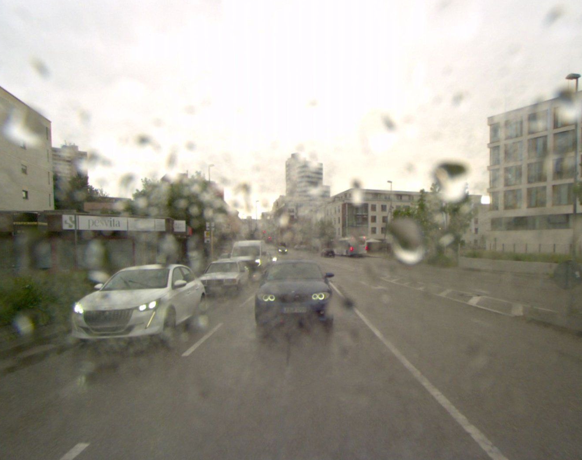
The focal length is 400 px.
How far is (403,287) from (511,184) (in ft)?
155

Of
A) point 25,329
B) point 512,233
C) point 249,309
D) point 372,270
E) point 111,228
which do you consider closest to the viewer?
point 25,329

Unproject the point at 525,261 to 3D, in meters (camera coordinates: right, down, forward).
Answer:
(13.77, 1.87, 22.82)

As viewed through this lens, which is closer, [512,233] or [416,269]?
[416,269]

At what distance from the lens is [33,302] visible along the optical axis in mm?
8692

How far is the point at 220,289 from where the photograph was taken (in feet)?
50.4

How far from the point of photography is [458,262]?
1197 inches

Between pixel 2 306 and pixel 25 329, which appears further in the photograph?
pixel 25 329

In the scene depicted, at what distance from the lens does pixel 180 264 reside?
41342 millimetres

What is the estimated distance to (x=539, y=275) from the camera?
21.4 m

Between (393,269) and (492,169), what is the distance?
37229 millimetres

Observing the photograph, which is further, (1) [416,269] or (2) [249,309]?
(1) [416,269]

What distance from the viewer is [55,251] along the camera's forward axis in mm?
23186

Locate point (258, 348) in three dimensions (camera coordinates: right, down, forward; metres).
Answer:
(-0.57, 2.18, 7.20)

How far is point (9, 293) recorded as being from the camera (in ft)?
27.9

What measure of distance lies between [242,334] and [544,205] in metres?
55.5

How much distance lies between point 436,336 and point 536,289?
11.0 metres

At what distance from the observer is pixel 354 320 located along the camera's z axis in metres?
9.67

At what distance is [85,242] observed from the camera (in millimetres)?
24804

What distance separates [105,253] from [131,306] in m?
20.3

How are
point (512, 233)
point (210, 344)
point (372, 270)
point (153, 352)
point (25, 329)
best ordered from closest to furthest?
point (153, 352)
point (210, 344)
point (25, 329)
point (372, 270)
point (512, 233)

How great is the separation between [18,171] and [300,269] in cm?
4439

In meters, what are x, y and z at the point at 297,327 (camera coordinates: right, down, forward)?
(0.15, 2.00, 7.98)
